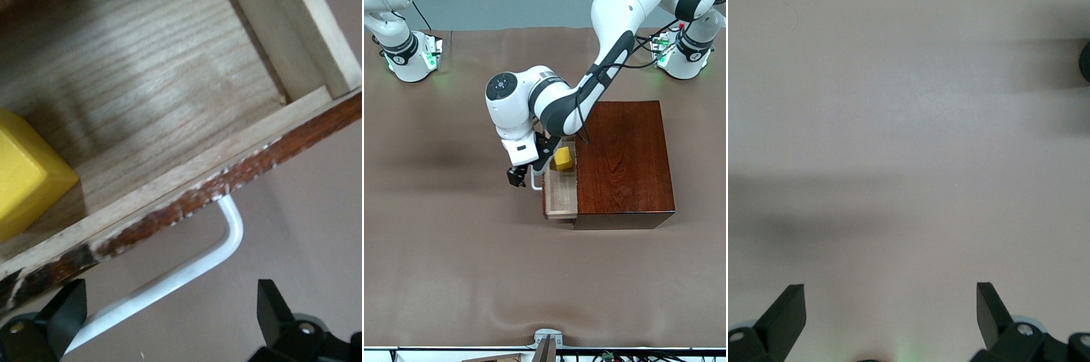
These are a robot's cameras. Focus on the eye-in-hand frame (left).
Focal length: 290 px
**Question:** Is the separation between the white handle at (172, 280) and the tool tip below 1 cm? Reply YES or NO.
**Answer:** NO

